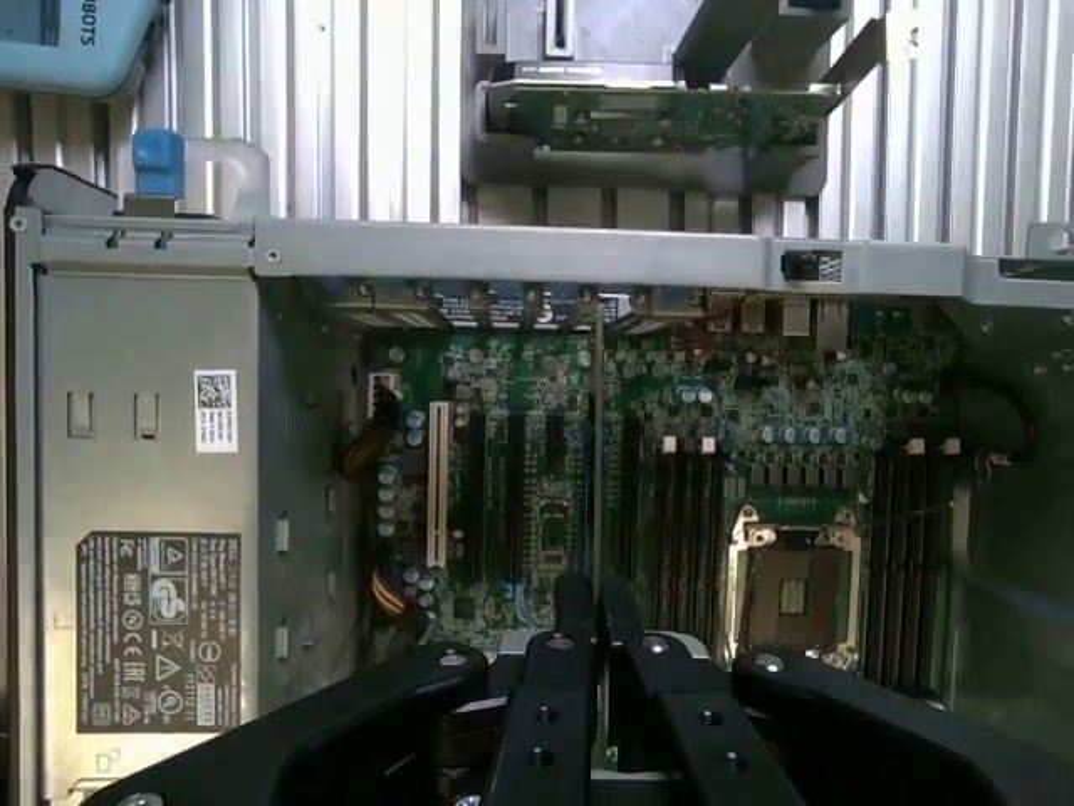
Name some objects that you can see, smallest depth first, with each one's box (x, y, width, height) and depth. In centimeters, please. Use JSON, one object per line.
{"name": "blue plastic clamp", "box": [133, 129, 52, 71], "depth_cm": 20.2}
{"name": "open metal computer case", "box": [0, 0, 1074, 806], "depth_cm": 29.0}
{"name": "light blue plastic device", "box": [0, 0, 168, 97], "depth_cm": 31.7}
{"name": "green motherboard", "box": [366, 301, 591, 354], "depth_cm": 35.5}

